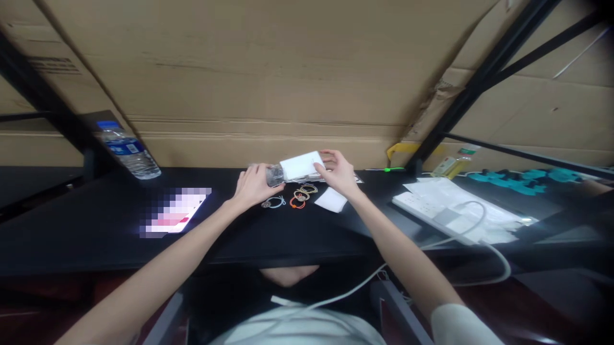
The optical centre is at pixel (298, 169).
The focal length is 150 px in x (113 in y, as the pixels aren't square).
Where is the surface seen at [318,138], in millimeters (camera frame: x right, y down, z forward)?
(70, -146, 529)

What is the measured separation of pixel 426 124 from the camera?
1.628ft

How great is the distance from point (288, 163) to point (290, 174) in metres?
0.04

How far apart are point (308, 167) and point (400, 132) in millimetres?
441

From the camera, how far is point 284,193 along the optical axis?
444mm

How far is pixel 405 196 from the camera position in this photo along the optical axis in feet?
1.44

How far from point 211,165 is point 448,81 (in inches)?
32.69

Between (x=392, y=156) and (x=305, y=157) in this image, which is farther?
(x=392, y=156)

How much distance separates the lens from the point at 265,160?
0.56 m

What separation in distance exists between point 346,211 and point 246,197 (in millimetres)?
259

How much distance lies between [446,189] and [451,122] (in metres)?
0.29

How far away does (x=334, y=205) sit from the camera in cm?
40.7

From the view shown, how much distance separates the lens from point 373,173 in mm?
642

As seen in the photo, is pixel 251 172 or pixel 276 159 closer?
pixel 251 172

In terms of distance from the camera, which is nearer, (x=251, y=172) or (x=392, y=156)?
(x=251, y=172)

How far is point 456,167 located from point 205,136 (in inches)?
37.79

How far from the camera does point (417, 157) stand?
59.9 cm

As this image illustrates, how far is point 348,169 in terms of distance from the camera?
13.04 inches

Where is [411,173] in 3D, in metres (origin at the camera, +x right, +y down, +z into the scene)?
(0.460, 0.026, 0.602)

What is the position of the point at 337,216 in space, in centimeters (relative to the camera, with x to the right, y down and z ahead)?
(9.9, 16.2, 38.3)

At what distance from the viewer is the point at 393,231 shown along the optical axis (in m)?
0.28
